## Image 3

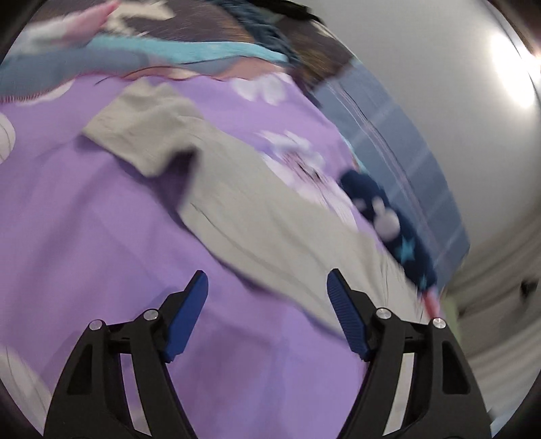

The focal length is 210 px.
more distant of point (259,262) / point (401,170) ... Point (401,170)
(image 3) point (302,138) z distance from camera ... 39.9 cm
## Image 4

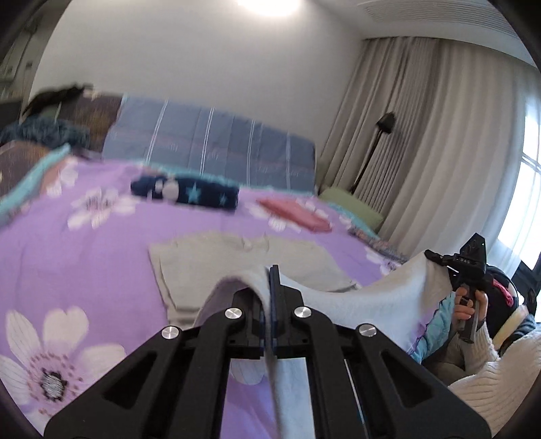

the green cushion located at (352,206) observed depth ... 141.9 cm
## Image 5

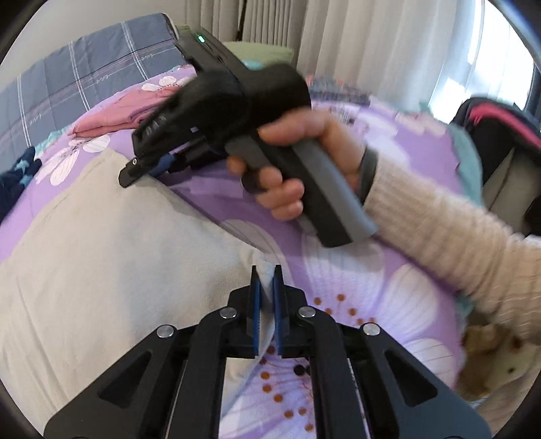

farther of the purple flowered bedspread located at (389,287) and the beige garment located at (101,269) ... The purple flowered bedspread
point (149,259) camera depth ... 13.0 cm
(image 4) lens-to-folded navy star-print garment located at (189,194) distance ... 61.0 cm
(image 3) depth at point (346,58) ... 77.4 cm
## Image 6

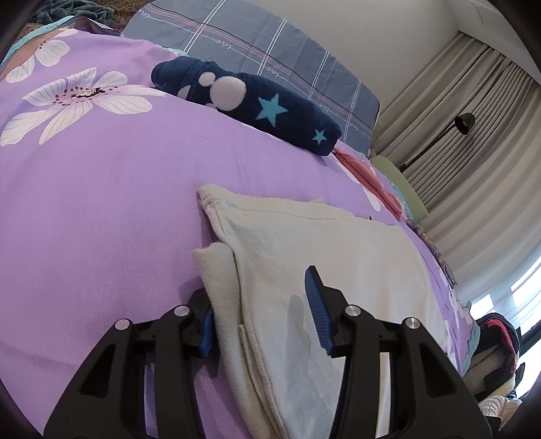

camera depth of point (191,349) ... 6.1 cm
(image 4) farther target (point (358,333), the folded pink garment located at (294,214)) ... The folded pink garment located at (294,214)
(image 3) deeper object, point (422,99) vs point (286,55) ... Point (422,99)
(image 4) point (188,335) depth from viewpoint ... 7.0 cm
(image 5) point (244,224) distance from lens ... 16.9 cm
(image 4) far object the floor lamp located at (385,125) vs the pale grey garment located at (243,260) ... The floor lamp
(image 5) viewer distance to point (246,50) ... 76.8 cm
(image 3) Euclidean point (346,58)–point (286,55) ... 36.5 cm
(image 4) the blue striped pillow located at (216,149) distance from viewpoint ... 118.4 cm
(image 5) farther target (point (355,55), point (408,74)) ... Point (355,55)
